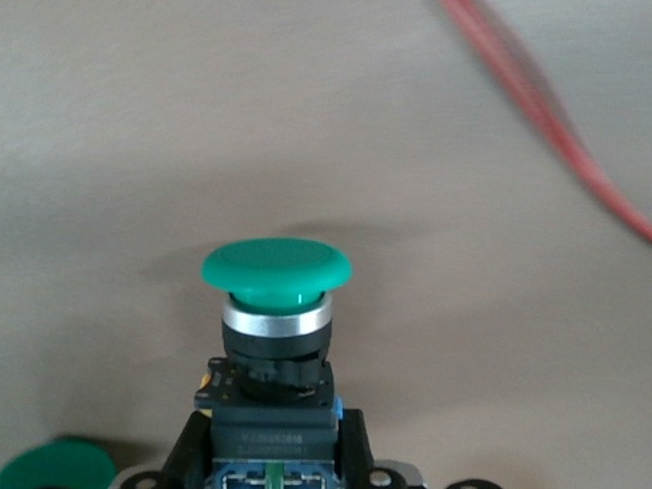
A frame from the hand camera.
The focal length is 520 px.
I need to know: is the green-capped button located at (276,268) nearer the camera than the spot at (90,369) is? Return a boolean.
True

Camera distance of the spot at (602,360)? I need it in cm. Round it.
I'd estimate 19 centimetres.

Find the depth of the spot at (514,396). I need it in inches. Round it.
That's 7 inches.

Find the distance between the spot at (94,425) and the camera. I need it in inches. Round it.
About 7 inches from the camera.

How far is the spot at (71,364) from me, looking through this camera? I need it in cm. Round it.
Looks like 17 centimetres.

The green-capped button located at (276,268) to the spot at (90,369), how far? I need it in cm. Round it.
roughly 9 centimetres

